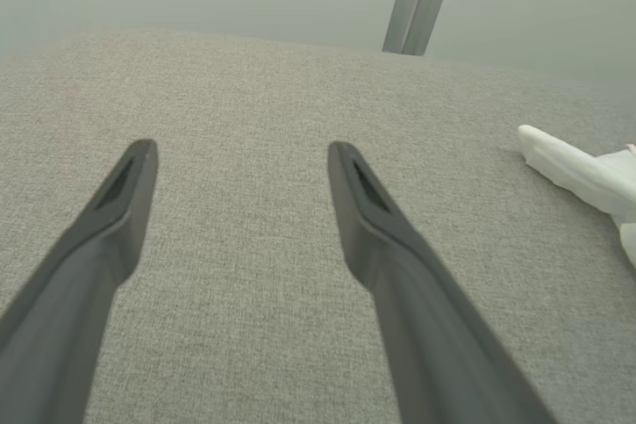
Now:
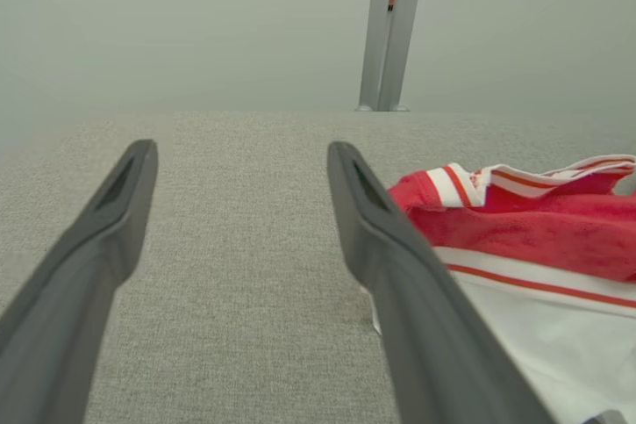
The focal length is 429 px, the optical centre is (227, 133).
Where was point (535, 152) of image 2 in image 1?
[578, 111]
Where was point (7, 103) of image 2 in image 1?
[13, 12]
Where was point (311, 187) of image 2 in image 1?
[336, 120]
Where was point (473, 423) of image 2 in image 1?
on the gripper
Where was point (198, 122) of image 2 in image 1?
[216, 44]
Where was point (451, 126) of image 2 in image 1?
[488, 76]
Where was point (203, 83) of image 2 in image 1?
[221, 11]
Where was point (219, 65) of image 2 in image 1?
out of view
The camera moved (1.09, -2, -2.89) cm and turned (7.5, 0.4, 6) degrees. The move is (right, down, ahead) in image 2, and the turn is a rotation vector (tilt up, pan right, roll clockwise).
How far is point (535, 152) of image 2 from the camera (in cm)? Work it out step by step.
In image 1: (578, 111)
Lens distortion: too large to triangulate
Depth by eye ≈ 38.9 cm
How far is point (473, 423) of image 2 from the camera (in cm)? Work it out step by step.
In image 1: it moves with the camera, so can't triangulate
Depth by eye ≈ 5.1 cm
